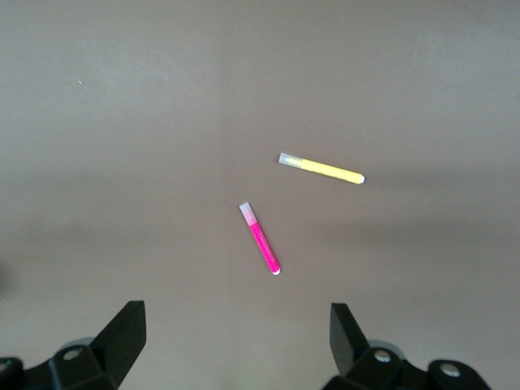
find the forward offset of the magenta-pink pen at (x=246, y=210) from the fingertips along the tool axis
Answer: It's 343 millimetres.
